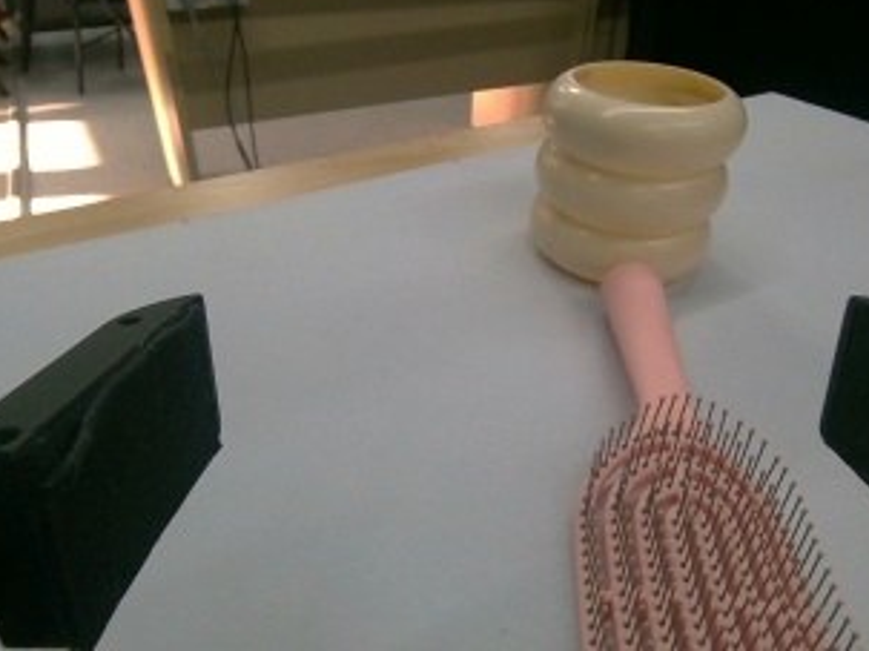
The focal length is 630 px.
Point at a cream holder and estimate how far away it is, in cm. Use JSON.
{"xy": [643, 119], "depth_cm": 28.9}
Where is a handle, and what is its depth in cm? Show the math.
Pixel: (632, 288)
Edge pixels: (619, 338), (669, 325)
Size in pixels = √((669 − 619)² + (338 − 325)²) = 52 px
True size ≈ 2.3 cm
Depth = focal length × true size / size in pixels = 630 × 2.3 / 52 = 27.9 cm
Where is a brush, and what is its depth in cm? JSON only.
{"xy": [704, 575], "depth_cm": 19.3}
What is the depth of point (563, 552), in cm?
21.3
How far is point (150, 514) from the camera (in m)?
0.075
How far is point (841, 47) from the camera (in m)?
1.114
